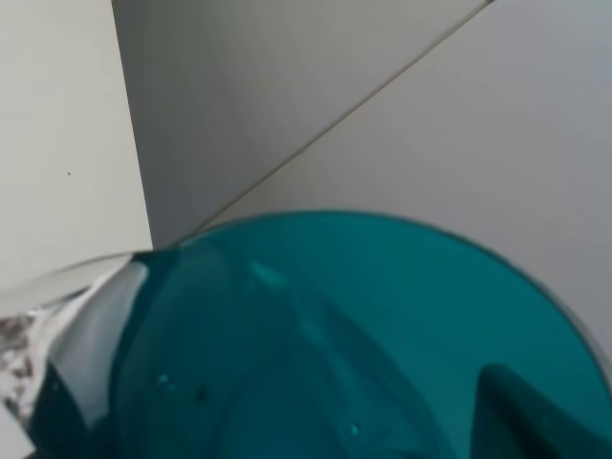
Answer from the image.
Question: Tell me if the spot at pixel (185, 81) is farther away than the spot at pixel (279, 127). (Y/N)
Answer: Y

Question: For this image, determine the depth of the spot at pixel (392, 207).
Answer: 354 millimetres

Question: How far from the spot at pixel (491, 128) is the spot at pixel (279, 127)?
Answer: 153 millimetres

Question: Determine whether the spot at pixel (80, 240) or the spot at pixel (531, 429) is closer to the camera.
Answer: The spot at pixel (531, 429)

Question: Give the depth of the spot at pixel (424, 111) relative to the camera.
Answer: 351 millimetres

